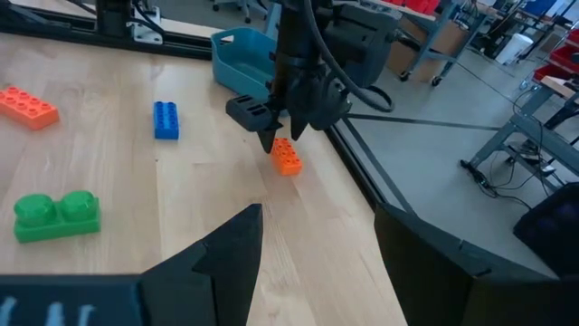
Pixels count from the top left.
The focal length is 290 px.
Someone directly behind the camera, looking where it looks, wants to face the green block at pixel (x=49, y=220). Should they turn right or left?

left

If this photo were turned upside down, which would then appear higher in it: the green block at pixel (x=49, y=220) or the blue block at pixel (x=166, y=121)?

the green block

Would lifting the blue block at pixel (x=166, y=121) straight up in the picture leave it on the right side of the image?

no

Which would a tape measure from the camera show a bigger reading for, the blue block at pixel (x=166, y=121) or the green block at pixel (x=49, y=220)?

the blue block

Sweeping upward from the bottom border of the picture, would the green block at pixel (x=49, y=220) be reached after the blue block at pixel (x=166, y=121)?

no

